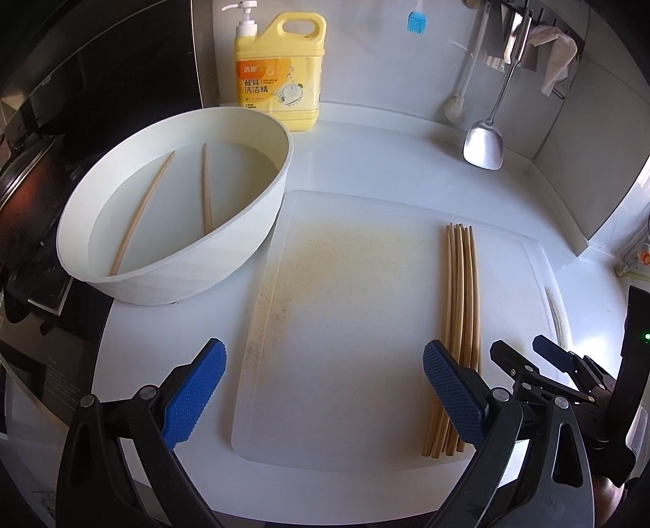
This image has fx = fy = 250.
| 3D distance between point (198, 347) and point (131, 133) | 48 cm |
| point (287, 84) camera range | 30 cm |
| range to point (222, 364) | 10 cm |
| point (198, 347) camera distance | 18 cm |
| nearer item, point (449, 403) vs point (131, 133) | point (449, 403) |
| estimated depth of point (326, 403) | 16 cm |
